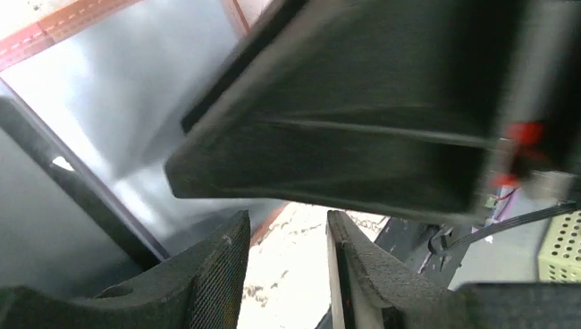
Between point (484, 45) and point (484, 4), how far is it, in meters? It comes to 0.007 meters.
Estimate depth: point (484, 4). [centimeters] 7.1 centimeters from the camera.
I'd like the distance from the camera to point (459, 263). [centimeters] Approximately 34.8 centimeters.
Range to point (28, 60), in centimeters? It's about 10.3 centimeters away.
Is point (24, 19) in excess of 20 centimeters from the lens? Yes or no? no
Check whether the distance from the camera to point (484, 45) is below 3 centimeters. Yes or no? no
